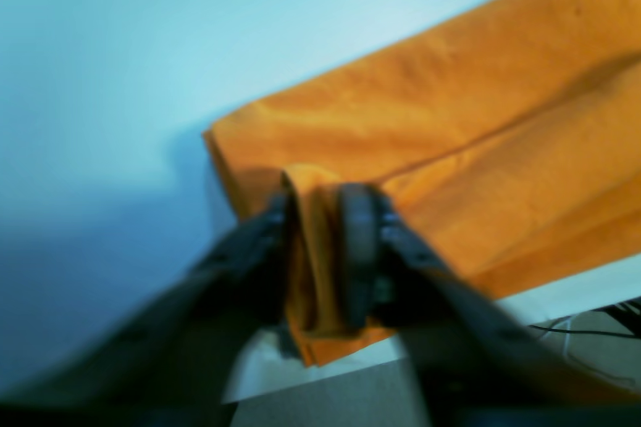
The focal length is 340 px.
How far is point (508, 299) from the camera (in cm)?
15.4
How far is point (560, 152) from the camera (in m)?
0.134
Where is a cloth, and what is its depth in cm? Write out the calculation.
Position in the image: (523, 121)
Edges: (443, 23), (535, 285)
Apparent span = sqrt((535 - 443)^2 + (285 - 23)^2) = 278 px
True span: about 11.8 cm
Distance from the camera = focal length * true span / apparent span = 340 * 11.8 / 278 = 14.4 cm
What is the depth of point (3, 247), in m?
0.170
